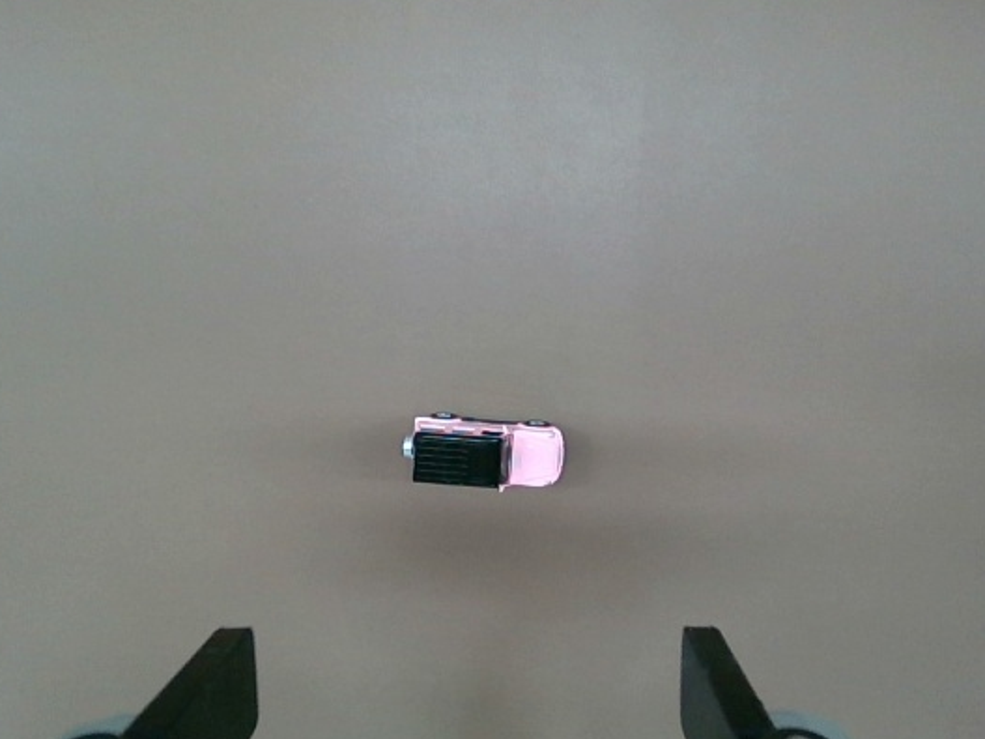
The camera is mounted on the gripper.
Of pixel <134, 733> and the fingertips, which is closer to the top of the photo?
the fingertips
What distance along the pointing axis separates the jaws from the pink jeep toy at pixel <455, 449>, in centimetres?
41.1
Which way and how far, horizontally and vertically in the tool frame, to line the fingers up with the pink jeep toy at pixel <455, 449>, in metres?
left 0.039; down 0.038
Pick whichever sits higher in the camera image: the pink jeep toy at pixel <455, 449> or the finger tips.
the pink jeep toy at pixel <455, 449>
